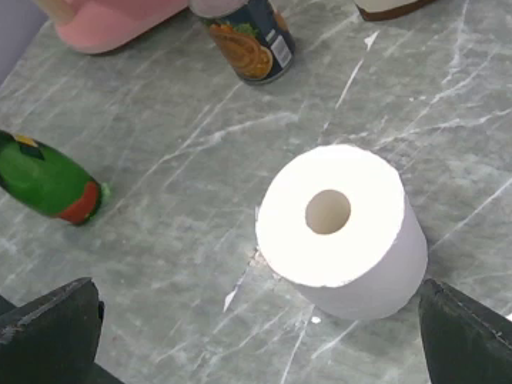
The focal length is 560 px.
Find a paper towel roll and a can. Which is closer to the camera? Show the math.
Paper towel roll: at (341, 234), depth ≈ 39.1 cm
Can: at (230, 2), depth ≈ 52.0 cm
Comparison: 39.1 < 52.0
Closer to the camera: paper towel roll
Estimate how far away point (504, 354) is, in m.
0.093
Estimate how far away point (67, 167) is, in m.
0.578
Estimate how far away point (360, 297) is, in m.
0.408
